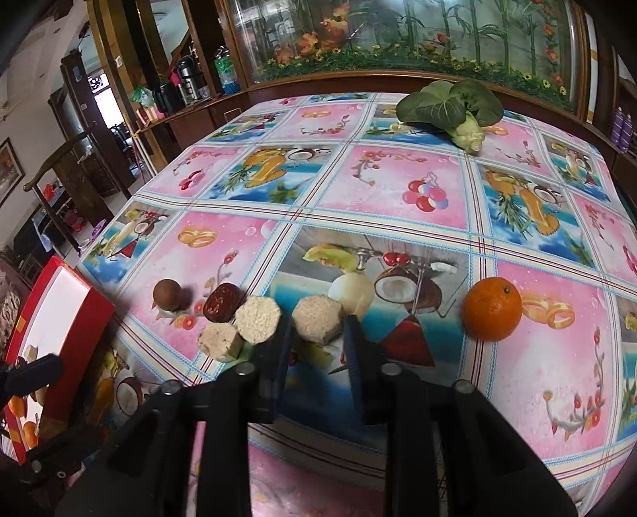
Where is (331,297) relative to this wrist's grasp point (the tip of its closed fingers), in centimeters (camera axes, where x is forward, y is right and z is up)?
(1.4, 0.8, 1.6)

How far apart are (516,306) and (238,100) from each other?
1472 millimetres

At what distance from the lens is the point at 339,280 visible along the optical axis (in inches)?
5.88

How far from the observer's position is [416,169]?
21.5 cm

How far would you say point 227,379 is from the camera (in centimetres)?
7.1

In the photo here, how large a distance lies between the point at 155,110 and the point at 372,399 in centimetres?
195.3

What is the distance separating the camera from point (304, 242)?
17.5cm

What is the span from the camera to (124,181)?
263.7 centimetres

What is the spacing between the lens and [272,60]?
3.158ft

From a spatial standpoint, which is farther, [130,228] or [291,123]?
[291,123]

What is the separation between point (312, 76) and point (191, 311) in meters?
1.184

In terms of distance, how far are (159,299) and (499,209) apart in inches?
10.82

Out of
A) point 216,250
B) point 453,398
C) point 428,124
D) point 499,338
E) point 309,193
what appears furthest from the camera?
point 428,124

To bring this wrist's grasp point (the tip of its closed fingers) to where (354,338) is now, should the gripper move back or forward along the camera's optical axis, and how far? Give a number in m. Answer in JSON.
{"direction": "back", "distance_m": 0.031}

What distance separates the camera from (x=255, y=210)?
0.694 feet

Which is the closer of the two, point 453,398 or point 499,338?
point 453,398

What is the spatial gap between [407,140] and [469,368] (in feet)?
0.856

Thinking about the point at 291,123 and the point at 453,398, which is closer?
the point at 453,398

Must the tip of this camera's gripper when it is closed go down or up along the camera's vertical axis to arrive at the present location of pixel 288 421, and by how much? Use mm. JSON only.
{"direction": "down", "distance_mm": 41}

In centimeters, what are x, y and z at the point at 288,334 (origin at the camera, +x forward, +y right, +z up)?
(10.4, -1.2, -3.2)

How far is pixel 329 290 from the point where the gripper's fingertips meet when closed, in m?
0.027

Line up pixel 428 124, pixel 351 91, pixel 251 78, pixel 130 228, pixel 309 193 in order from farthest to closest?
pixel 251 78 → pixel 351 91 → pixel 428 124 → pixel 130 228 → pixel 309 193

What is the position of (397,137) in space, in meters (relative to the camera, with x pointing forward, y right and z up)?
(0.268, 0.103, 0.157)

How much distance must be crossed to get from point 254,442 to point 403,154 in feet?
0.923

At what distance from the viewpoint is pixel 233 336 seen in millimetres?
122

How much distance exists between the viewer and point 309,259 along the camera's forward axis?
0.539 ft

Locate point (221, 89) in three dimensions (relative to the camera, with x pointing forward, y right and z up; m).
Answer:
(1.112, -0.561, 1.030)
